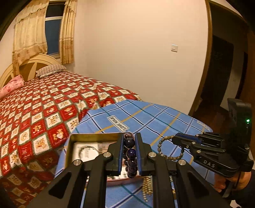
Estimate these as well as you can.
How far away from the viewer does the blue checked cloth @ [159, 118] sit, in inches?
17.2 inches

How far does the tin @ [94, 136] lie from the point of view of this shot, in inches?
11.1 inches

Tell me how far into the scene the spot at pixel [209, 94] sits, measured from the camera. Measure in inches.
65.4 inches

